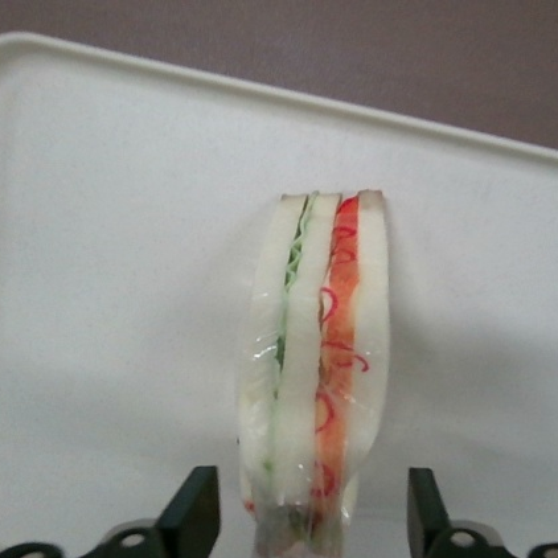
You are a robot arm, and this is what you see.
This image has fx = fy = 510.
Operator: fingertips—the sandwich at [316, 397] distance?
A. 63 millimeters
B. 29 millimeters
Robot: B
